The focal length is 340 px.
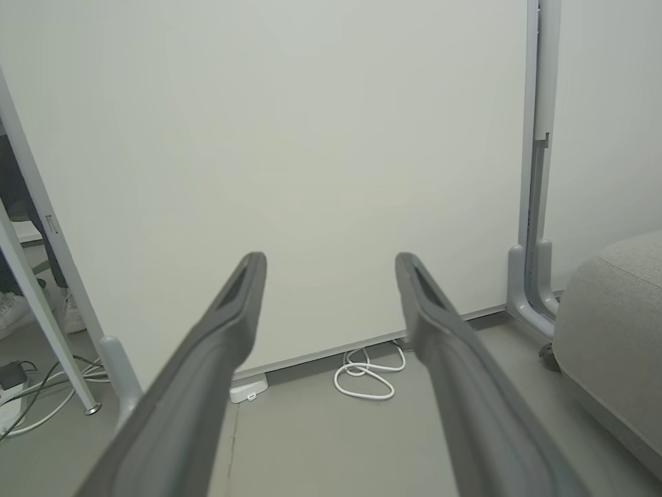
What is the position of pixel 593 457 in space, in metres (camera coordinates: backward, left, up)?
(-0.561, -0.457, -0.366)

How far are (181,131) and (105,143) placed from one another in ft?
0.429

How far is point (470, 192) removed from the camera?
75.3cm

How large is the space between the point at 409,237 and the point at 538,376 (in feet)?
1.396

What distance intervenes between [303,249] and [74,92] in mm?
487

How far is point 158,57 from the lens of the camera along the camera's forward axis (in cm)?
56.0

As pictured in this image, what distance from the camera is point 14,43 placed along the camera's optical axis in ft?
1.694

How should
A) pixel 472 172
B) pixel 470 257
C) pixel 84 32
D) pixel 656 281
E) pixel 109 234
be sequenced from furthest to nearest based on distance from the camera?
pixel 470 257 → pixel 472 172 → pixel 109 234 → pixel 84 32 → pixel 656 281

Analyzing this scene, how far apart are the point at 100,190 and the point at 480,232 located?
0.802 m

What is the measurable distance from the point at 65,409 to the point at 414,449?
0.887m

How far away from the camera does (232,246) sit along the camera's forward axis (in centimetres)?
69.8

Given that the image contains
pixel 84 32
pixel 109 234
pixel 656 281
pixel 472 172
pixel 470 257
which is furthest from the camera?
pixel 470 257

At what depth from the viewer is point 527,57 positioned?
0.668 metres

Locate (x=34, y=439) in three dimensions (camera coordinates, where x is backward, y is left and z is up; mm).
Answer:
(-802, 712, -459)

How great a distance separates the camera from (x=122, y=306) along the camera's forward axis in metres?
0.701

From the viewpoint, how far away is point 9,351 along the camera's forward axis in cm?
124.0

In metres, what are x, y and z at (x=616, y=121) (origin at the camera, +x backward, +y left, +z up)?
(-0.748, -0.677, 0.302)

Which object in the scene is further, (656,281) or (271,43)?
(271,43)

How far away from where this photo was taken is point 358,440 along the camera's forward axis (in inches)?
26.69

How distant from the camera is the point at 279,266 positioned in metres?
0.732

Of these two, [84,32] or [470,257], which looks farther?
[470,257]

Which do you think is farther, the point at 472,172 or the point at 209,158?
the point at 472,172

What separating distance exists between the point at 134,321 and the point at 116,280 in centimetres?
9.7
